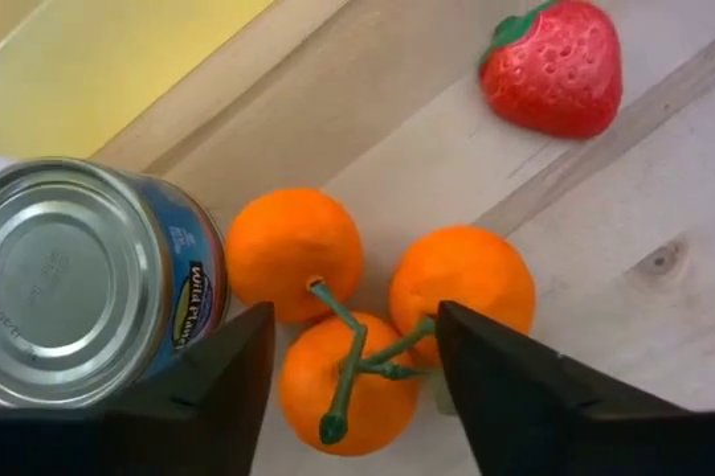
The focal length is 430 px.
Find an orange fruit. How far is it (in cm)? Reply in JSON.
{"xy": [462, 266], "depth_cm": 11.9}
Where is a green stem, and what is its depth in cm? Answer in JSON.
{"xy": [335, 418], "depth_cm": 8.0}
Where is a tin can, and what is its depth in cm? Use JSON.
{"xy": [82, 286], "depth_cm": 12.6}
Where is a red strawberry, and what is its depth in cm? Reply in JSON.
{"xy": [550, 61], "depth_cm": 13.1}
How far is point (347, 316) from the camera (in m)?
0.117
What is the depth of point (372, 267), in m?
0.155
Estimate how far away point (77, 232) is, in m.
0.128
